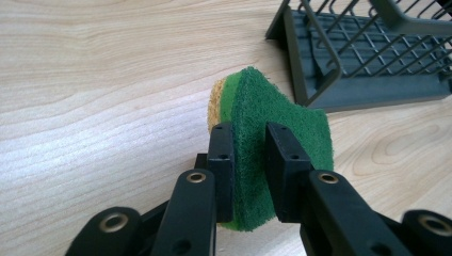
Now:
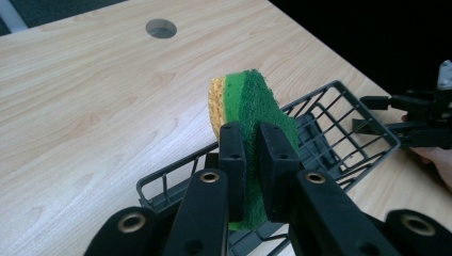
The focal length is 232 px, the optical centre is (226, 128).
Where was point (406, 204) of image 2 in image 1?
out of view
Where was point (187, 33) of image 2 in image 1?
out of view
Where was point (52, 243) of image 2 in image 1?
[181, 22]
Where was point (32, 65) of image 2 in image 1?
out of view
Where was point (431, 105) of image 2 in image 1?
out of view
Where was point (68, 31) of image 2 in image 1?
out of view
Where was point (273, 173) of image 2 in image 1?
on the gripper
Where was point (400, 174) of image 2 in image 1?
out of view
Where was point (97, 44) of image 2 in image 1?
out of view
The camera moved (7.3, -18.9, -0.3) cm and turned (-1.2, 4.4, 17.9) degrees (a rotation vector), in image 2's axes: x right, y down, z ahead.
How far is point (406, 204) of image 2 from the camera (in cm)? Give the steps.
In image 1: out of view, so can't triangulate
Depth by eye ≈ 31.7 cm
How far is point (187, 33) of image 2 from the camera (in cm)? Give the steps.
In image 1: out of view, so can't triangulate
Depth by eye ≈ 38.8 cm
